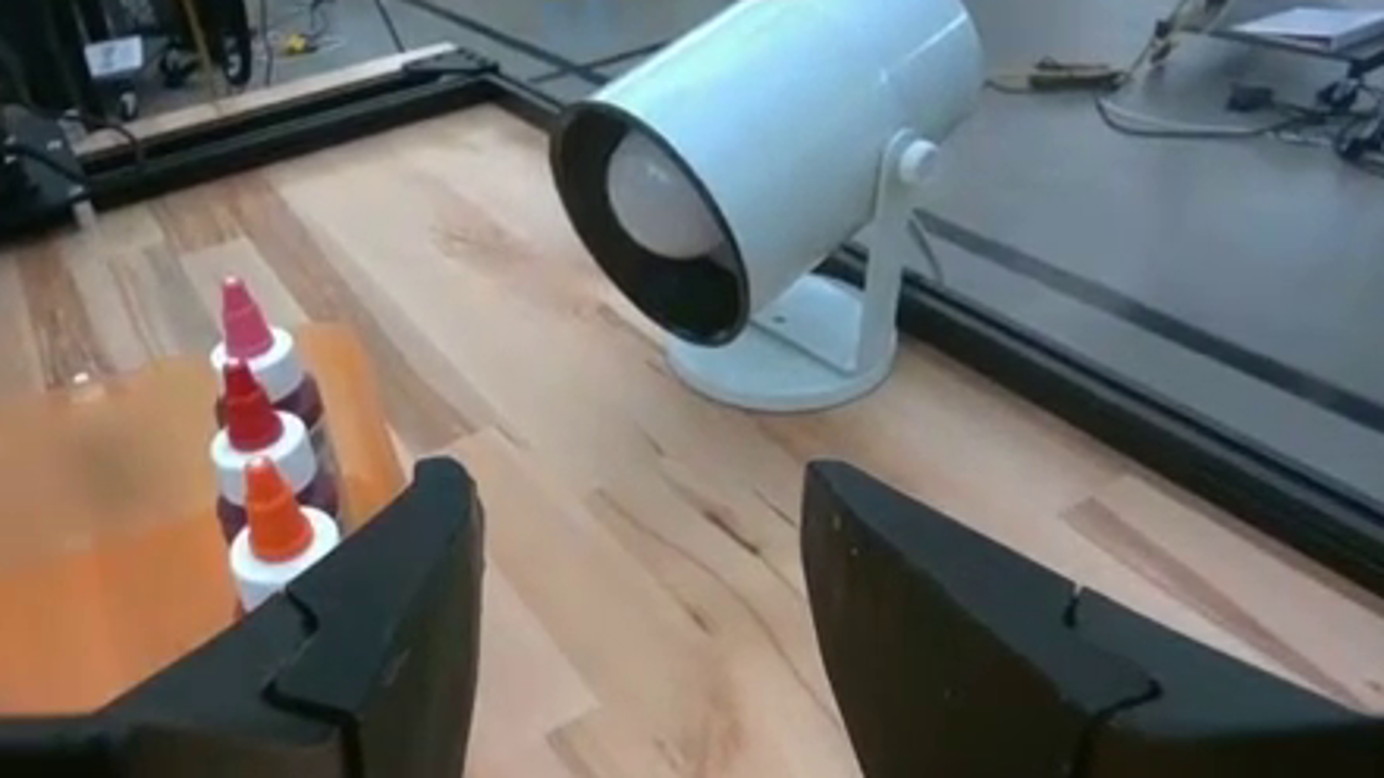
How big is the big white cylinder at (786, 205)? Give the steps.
True size ≈ 16.7 cm
Opposite edges: (631, 303), (982, 83)
Size in the image = √((982 - 631)² + (303 - 83)²) = 414 px
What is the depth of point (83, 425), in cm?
38.2
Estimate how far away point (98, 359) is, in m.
0.528
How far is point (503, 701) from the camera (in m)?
0.324
